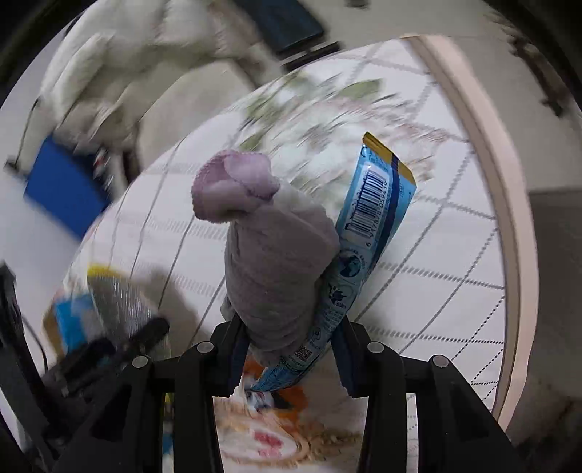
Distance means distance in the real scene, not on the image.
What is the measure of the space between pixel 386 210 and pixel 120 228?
28.6cm

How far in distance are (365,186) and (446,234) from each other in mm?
115

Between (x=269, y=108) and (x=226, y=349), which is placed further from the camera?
(x=269, y=108)

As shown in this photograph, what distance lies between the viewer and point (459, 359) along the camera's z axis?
0.490 ft

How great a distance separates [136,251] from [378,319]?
0.26 meters

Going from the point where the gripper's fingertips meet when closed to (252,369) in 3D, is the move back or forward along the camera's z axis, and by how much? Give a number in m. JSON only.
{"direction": "forward", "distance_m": 0.051}

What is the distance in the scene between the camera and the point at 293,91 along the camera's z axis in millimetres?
149

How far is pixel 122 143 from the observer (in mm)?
537

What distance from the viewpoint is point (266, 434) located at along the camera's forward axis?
227mm

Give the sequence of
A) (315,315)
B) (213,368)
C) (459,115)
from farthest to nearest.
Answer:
(459,115) → (315,315) → (213,368)

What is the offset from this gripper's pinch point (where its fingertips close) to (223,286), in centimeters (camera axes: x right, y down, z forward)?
(-5.9, -0.1, 6.5)

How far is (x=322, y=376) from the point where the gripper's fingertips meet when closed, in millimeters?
109

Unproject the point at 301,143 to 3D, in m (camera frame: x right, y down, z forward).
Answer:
(0.010, -0.078, 0.156)

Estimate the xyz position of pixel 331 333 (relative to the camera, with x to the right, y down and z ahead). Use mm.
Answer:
(20, 39, 95)

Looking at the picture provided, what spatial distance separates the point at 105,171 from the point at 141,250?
0.72m

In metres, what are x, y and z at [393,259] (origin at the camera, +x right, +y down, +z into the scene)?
(0.078, 0.010, 0.154)

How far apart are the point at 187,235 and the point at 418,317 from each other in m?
0.22

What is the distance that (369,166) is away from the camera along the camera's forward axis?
7.3cm

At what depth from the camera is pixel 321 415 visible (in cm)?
19.7

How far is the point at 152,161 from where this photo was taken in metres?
0.55

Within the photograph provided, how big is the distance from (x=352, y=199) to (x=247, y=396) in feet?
0.81

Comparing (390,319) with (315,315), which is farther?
(390,319)

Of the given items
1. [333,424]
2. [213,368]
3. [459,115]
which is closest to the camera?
[213,368]

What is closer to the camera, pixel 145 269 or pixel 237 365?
pixel 237 365

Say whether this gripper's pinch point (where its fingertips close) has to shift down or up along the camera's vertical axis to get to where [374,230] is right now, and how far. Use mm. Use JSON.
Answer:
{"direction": "up", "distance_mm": 43}

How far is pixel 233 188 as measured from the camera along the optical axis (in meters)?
0.06

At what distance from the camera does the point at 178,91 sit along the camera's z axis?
0.49m
